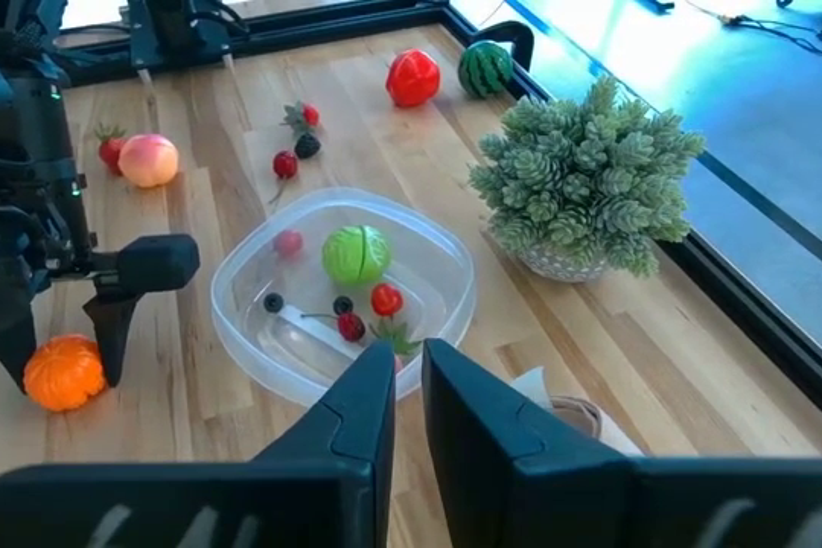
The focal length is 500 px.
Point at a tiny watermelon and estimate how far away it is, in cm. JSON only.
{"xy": [489, 69], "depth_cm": 58.7}
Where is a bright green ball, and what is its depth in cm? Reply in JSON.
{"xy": [356, 253], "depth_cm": 38.3}
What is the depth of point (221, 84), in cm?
61.7
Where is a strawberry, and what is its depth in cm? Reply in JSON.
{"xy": [108, 148], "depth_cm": 49.6}
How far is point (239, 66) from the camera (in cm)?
64.8
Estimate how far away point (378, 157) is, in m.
0.517
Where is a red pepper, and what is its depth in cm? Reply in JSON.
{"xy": [413, 79], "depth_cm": 56.2}
